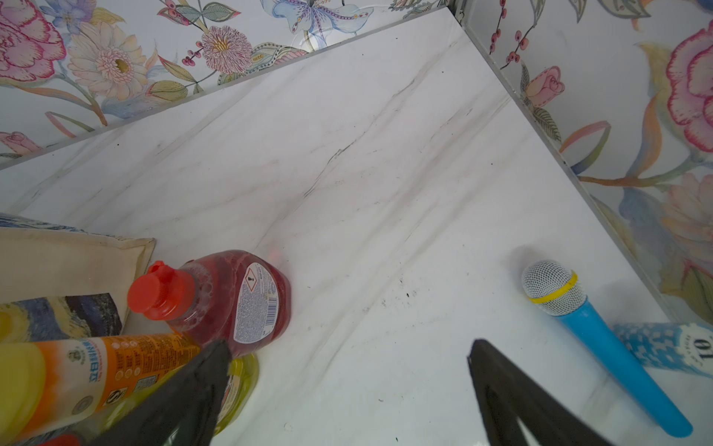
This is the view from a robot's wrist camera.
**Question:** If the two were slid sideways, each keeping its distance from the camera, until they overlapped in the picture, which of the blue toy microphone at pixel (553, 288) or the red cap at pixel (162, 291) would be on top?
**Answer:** The red cap

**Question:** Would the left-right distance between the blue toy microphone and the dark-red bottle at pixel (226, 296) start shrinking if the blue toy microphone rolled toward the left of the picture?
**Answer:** Yes

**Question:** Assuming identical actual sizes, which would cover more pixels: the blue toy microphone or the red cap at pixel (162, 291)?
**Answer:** The red cap

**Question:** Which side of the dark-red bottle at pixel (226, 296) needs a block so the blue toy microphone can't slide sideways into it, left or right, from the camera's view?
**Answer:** Right

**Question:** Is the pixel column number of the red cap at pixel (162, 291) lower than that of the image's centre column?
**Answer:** Yes

